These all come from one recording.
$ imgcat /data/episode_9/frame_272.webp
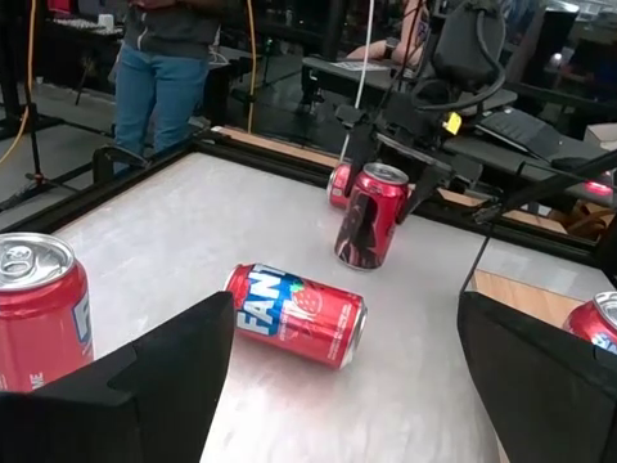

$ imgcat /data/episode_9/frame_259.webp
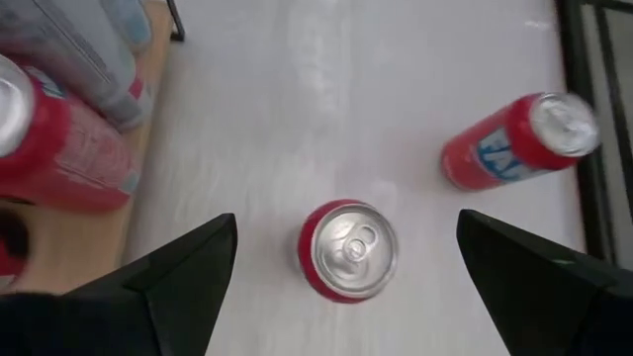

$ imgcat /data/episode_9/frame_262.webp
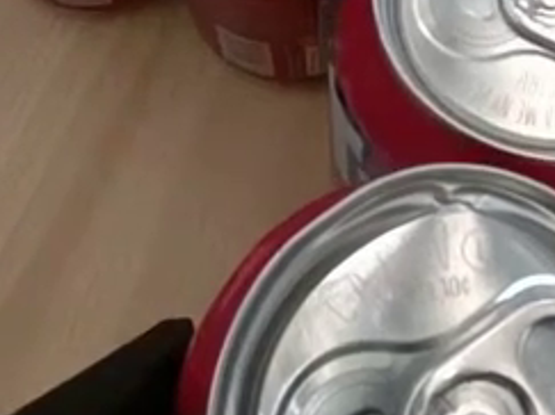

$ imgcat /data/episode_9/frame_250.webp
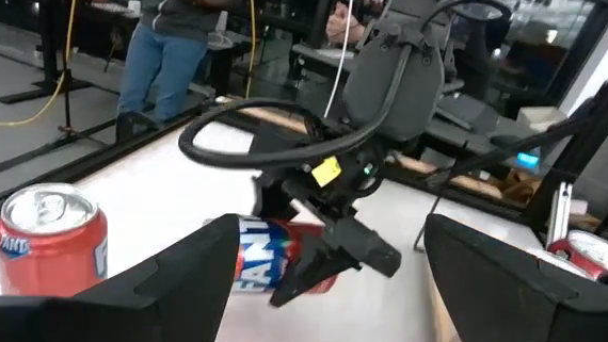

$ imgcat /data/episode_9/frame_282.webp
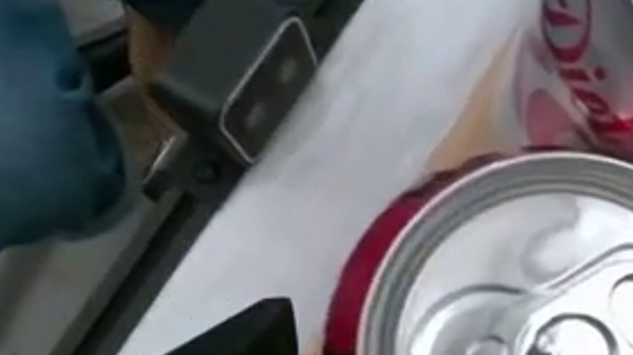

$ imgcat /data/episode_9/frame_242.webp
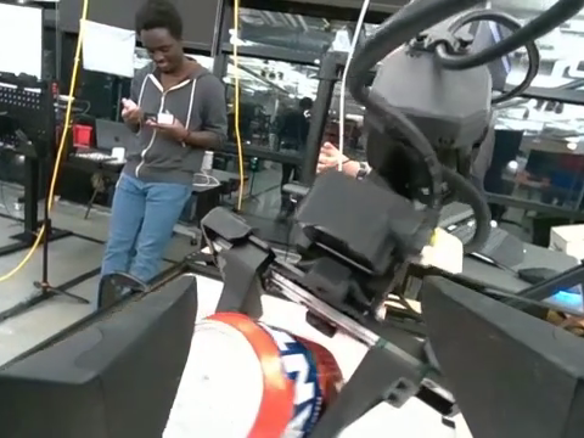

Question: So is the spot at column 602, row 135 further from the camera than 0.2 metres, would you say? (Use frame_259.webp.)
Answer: Yes

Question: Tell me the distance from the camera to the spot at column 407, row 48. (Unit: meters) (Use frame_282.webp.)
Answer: 0.279

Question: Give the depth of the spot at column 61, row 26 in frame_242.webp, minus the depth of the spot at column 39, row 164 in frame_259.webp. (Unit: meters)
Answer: 2.806

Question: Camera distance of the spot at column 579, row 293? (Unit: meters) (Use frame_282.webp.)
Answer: 0.087

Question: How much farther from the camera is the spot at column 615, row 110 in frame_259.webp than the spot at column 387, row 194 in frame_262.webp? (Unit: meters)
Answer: 0.317

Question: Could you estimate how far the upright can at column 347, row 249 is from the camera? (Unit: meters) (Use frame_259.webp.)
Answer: 0.194

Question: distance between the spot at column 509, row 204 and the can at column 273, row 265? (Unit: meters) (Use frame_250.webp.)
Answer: 0.644

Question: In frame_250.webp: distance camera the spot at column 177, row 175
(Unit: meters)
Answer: 0.525

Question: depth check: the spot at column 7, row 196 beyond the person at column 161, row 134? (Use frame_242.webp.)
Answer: Yes

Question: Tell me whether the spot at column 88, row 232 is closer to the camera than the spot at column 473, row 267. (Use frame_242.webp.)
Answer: No

